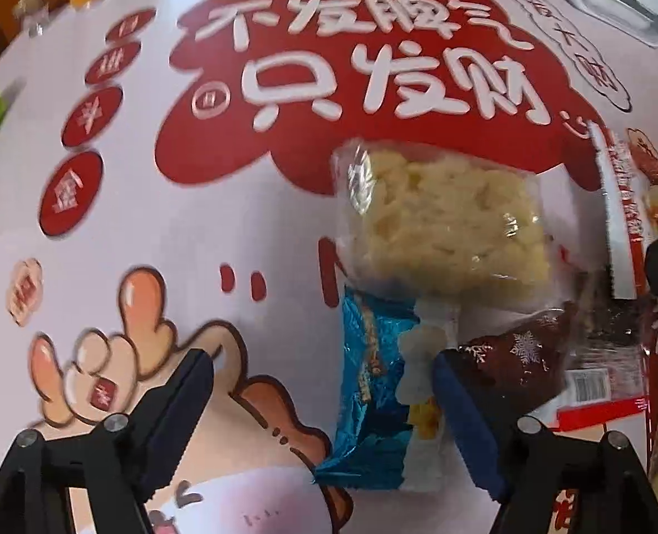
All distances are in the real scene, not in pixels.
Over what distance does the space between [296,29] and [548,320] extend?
244 mm

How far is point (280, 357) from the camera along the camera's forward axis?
0.441 feet

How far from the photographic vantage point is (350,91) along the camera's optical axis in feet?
0.597

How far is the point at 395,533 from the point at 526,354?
0.093 m

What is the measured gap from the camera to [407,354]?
0.115 metres

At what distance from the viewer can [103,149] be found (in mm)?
171

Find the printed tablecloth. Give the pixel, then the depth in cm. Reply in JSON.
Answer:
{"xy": [265, 233], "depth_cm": 15.2}

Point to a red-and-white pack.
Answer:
(627, 222)

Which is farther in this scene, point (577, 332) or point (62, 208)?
point (62, 208)

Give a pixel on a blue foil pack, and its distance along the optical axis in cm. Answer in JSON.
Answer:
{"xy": [377, 389], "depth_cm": 11.1}

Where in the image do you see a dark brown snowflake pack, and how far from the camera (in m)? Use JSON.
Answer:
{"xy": [516, 361], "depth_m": 0.119}

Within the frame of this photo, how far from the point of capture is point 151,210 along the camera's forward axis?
0.511ft

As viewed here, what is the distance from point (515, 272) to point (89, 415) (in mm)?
196

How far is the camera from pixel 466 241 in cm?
12.0

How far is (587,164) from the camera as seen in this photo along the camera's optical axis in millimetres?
171

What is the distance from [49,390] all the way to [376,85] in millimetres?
251

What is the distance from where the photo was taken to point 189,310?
14.0cm

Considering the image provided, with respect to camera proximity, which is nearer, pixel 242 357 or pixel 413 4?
pixel 242 357

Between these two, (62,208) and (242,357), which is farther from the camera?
(62,208)

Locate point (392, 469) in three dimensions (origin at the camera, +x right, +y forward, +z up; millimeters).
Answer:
(23, 106, -72)

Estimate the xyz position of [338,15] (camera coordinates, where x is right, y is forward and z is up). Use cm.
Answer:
(0.9, 21.4, 19.6)
